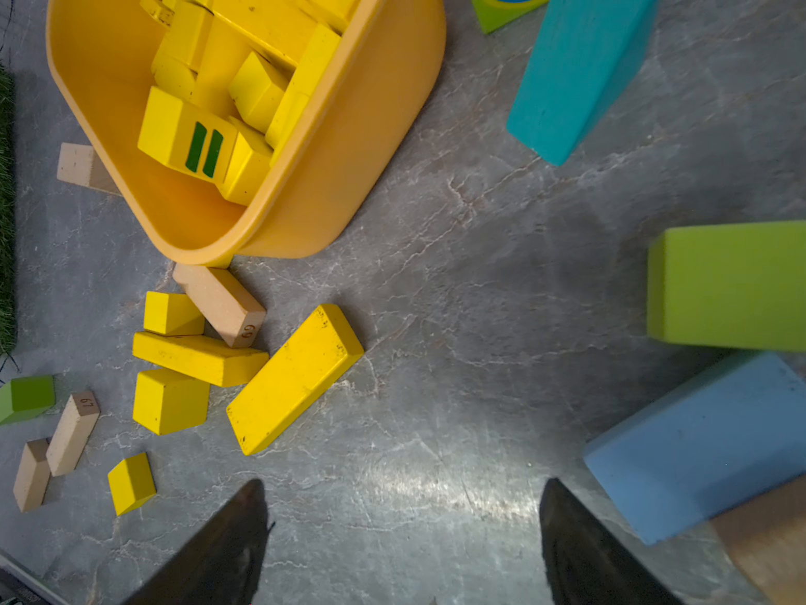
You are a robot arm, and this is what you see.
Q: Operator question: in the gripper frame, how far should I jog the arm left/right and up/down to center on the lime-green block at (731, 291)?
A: 8.5 centimetres right / 5.0 centimetres up.
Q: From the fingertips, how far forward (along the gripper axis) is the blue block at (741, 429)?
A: 1.2 centimetres.
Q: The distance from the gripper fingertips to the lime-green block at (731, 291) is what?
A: 10.0 centimetres.
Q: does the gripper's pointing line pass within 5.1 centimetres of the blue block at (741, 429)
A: No.
